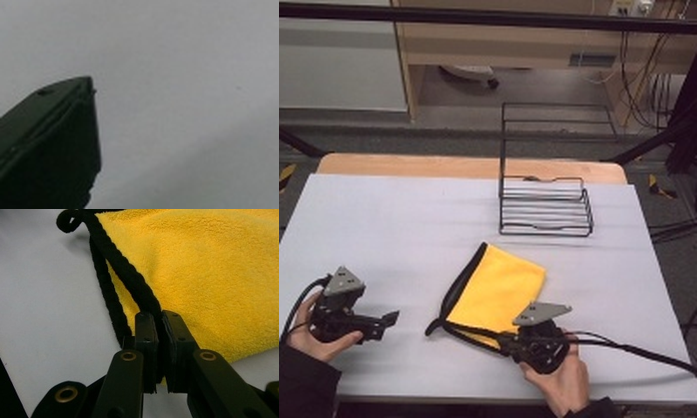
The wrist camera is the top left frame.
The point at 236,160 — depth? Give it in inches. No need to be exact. 5 in or so.
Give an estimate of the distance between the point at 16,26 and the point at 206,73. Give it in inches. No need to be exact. approx 3 in
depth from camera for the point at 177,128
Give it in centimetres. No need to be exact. It's 14 cm away.
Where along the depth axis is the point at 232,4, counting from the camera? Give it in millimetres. Its depth is about 162 mm.
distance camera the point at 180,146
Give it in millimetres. The depth is 142 mm.
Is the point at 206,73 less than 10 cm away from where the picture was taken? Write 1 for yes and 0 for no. 0
